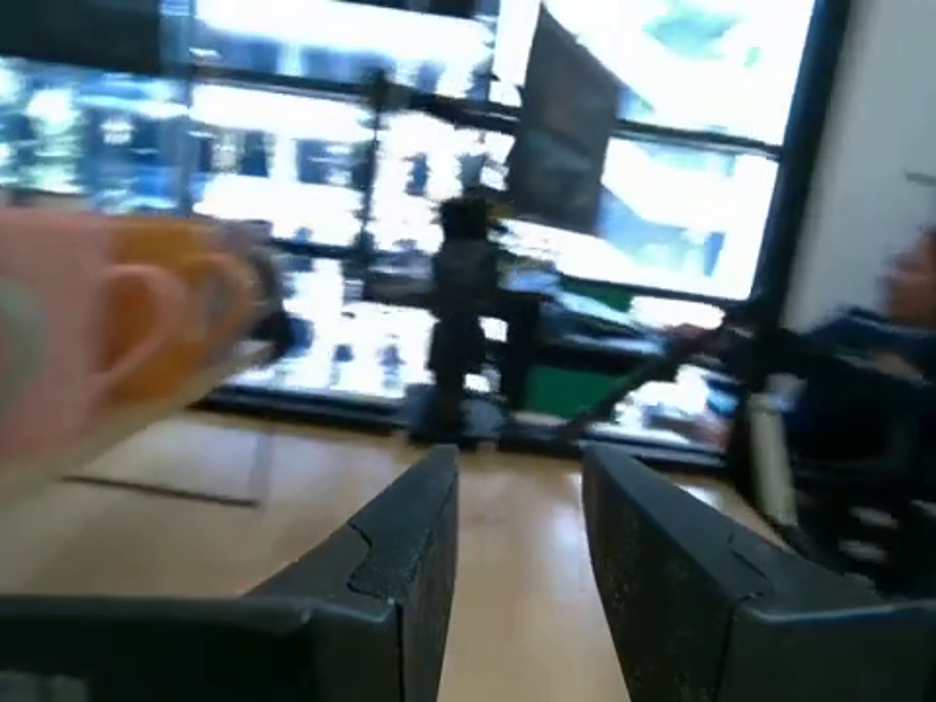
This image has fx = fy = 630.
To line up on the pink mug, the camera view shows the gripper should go up.
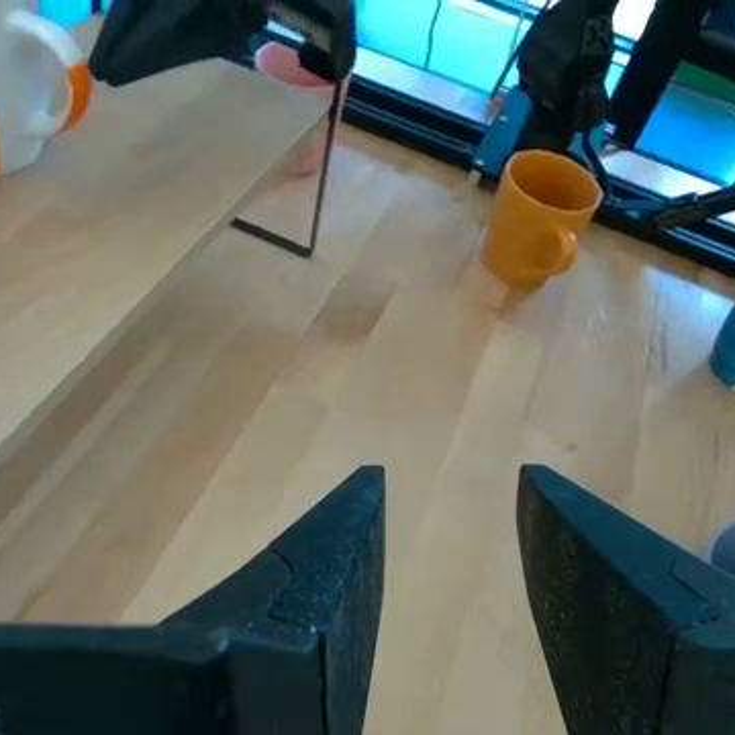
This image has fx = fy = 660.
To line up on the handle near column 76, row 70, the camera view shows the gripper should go up.
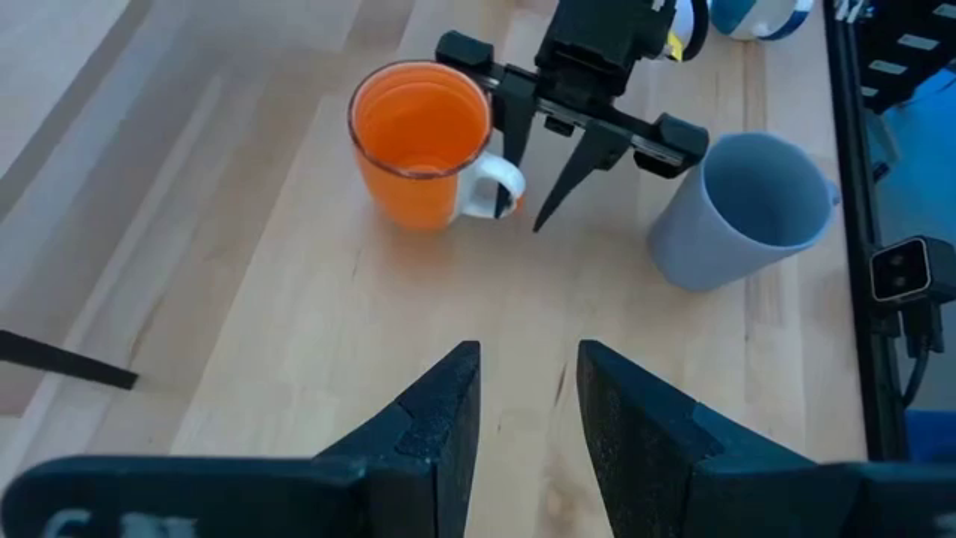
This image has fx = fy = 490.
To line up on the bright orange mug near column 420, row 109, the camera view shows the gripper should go up.
